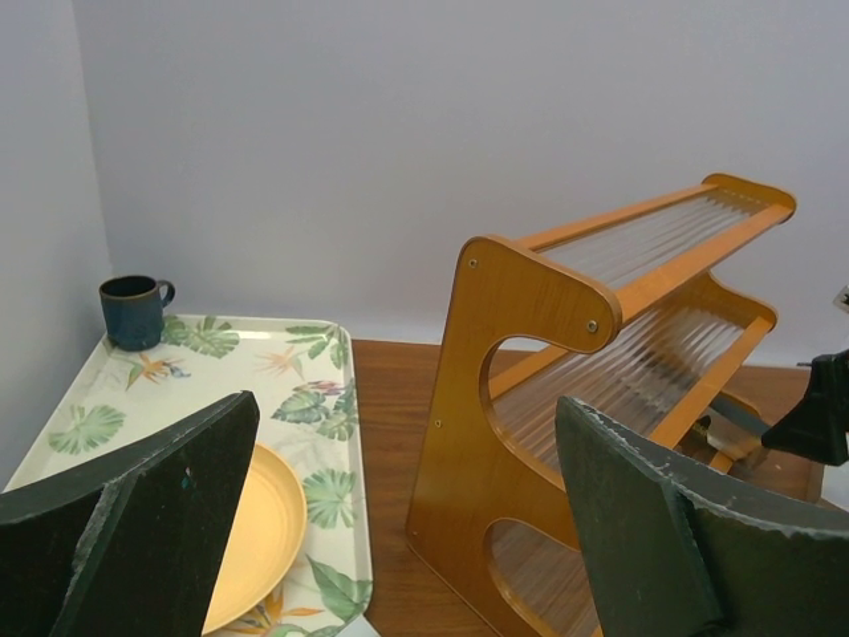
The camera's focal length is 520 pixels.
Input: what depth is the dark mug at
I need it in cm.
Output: About 60.5 cm from the camera.
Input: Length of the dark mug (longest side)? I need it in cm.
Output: 9.3 cm or so.
